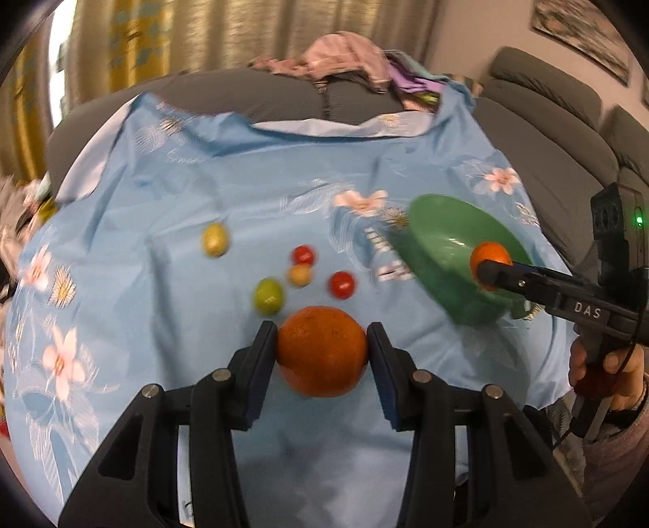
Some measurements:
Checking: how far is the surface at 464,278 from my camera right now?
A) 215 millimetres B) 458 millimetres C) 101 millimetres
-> A) 215 millimetres
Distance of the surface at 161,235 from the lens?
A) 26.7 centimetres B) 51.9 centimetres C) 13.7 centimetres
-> A) 26.7 centimetres
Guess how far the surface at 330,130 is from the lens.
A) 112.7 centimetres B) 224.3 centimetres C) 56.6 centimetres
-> C) 56.6 centimetres
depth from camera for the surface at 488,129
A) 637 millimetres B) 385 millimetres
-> A) 637 millimetres
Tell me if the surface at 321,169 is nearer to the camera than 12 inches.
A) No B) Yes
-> A) No
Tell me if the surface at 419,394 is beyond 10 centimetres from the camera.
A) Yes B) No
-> B) No
